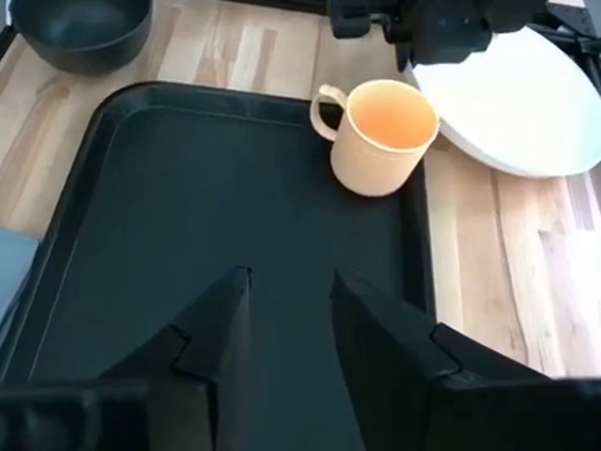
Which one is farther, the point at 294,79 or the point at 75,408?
the point at 294,79

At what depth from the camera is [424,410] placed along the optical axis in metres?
0.066

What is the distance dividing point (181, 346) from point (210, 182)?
409 millimetres

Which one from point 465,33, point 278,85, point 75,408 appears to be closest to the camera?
point 75,408

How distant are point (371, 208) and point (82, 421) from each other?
1.476ft

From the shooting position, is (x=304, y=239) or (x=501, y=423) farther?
(x=304, y=239)

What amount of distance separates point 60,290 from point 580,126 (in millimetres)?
596

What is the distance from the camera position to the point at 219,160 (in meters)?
0.477

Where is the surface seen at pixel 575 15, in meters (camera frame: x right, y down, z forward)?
(0.378, -0.290, 0.651)

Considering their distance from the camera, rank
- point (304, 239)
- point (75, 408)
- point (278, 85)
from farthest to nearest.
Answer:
point (278, 85), point (304, 239), point (75, 408)

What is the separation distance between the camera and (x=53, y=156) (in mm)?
451

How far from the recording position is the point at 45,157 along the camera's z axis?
0.449 m

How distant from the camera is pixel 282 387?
378mm

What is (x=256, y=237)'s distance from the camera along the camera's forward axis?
44.0 centimetres

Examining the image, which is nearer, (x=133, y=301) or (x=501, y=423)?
(x=501, y=423)

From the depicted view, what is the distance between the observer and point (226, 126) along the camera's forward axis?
49.8 centimetres

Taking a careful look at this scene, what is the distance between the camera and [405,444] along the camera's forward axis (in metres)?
0.072

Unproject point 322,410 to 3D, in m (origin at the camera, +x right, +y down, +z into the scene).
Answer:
(0.017, 0.150, 0.374)

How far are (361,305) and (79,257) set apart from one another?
1.257ft

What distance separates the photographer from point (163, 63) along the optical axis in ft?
1.753

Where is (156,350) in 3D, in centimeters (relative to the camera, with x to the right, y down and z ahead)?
(-2.1, 1.8, 6.4)

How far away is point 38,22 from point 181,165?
0.234 metres

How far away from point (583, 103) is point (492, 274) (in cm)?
26.5
